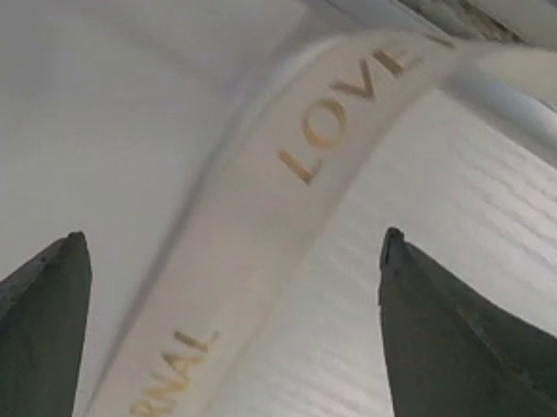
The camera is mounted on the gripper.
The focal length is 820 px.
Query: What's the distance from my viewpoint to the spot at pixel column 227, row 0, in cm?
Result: 16.4 centimeters
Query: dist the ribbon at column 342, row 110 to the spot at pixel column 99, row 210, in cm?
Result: 5.9 centimeters
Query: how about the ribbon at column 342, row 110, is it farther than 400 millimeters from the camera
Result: no
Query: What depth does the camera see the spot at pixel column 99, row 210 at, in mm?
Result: 184 millimeters
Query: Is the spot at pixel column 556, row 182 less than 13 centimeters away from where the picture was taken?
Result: no
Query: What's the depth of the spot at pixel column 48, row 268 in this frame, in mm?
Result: 121 millimeters
